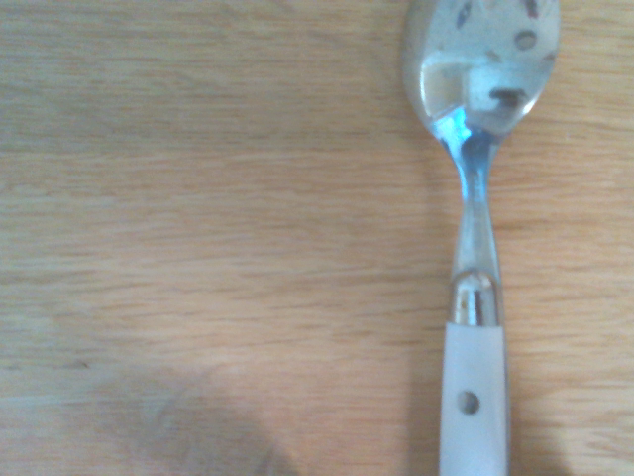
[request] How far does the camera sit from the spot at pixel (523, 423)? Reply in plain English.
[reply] Relative to the camera, the spot at pixel (523, 423) sits at a depth of 14 centimeters.
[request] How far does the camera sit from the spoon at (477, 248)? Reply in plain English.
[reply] Relative to the camera, the spoon at (477, 248) sits at a depth of 13 centimeters.
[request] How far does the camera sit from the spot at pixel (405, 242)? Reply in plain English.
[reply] Relative to the camera, the spot at pixel (405, 242) sits at a depth of 14 centimeters.
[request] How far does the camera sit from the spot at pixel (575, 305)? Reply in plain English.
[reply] Relative to the camera, the spot at pixel (575, 305) sits at a depth of 14 centimeters.
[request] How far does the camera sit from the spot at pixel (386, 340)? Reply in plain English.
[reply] Relative to the camera, the spot at pixel (386, 340) sits at a depth of 14 centimeters.
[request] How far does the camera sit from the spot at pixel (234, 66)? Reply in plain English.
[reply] Relative to the camera, the spot at pixel (234, 66) sits at a depth of 14 centimeters.
